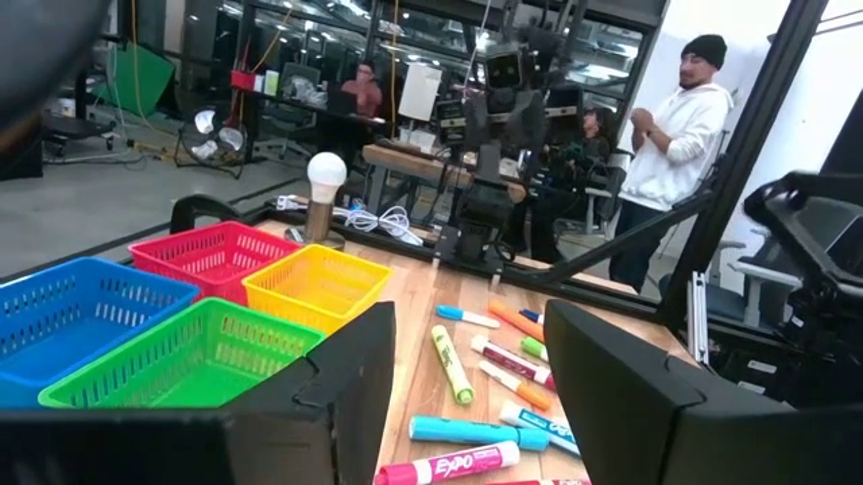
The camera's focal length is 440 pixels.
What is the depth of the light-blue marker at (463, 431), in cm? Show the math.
Physical size ≈ 12.3 cm
Endpoints: (410, 427), (549, 439)
Size in pixels = √((549 - 410)² + (439 - 427)²) = 140 px
Depth = focal length × physical size / size in pixels = 440 × 12.3 / 140 = 38.7 cm
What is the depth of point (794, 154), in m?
2.917
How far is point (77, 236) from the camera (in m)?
2.382
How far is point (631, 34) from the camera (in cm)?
412.6
